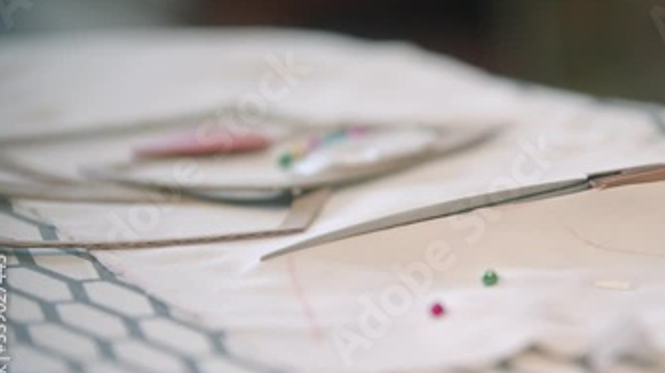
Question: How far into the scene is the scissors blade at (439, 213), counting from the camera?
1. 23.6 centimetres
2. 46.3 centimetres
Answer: 2.

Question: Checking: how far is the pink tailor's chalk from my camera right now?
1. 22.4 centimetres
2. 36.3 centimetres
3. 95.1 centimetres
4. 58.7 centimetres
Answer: 4.

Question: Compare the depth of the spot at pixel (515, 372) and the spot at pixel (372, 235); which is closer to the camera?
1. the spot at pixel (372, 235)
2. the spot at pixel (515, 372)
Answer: 2.

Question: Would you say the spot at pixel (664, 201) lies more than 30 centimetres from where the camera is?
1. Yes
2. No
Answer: 1.

